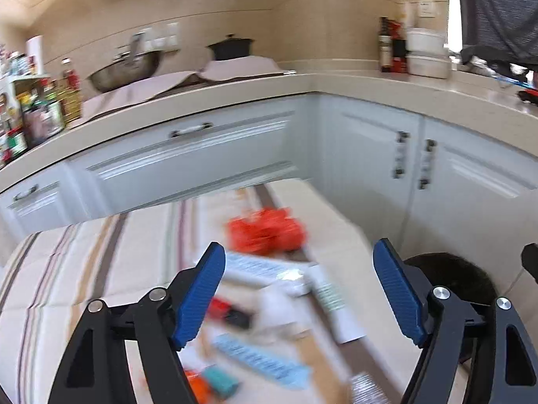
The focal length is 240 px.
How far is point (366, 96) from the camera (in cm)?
55.4
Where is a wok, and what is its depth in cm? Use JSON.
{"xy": [125, 71], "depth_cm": 56.1}
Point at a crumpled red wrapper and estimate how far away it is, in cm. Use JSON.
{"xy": [266, 232], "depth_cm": 27.7}
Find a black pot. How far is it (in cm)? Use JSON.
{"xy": [231, 48], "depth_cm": 77.9}
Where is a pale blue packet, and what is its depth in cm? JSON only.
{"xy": [262, 361], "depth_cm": 16.0}
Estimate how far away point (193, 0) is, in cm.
81.4
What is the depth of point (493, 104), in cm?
28.1
